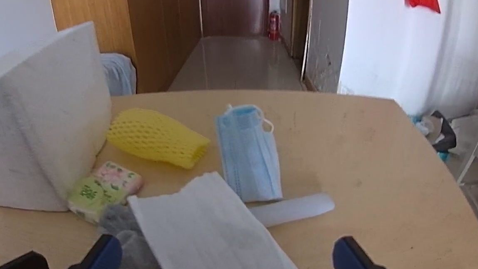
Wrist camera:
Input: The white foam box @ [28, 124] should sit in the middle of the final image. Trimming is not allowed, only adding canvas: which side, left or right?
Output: left
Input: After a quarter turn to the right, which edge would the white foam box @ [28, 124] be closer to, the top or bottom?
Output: top
